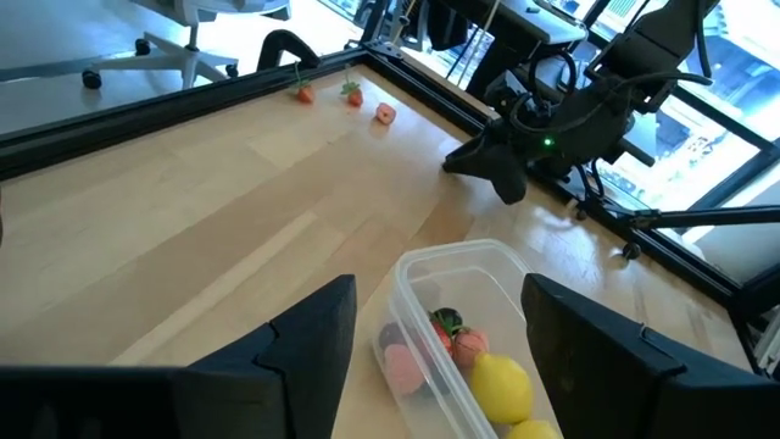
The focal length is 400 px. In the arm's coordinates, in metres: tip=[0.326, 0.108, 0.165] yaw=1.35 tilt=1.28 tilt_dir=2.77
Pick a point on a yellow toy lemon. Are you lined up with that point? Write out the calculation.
Yellow toy lemon: pixel (502, 390)
Going straight down, the gripper lands: below the image
Offset right in the image ≈ 0.141 m
Offset up in the image ≈ 0.071 m
Image right, in the arm's axes = (cos(yaw), sin(yaw)) = (cos(1.35), sin(1.35)) = (0.219, 0.976)
Image up, in the arm's axes = (-sin(yaw), cos(yaw)) = (-0.976, 0.219)
Move = offset right · image right + offset up · image up = 0.141 · (0.219, 0.976) + 0.071 · (-0.976, 0.219) = (-0.038, 0.153) m
Goal = tip + move = (0.326, 0.108) + (-0.038, 0.153) = (0.288, 0.261) m
Distance to move = √((-0.038)² + 0.153²) = 0.158 m
Lined up (within 0.02 m)? 0.158 ≥ 0.02, so no
